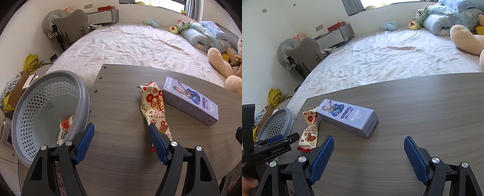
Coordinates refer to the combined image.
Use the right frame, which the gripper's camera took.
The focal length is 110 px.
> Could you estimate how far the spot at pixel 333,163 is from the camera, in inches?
6.8
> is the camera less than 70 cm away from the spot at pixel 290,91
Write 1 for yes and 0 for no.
0
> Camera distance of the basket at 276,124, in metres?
0.415
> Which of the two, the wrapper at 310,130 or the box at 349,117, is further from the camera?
wrapper
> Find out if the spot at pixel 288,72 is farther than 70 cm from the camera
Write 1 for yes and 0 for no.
1
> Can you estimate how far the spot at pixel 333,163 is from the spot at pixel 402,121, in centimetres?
14.9
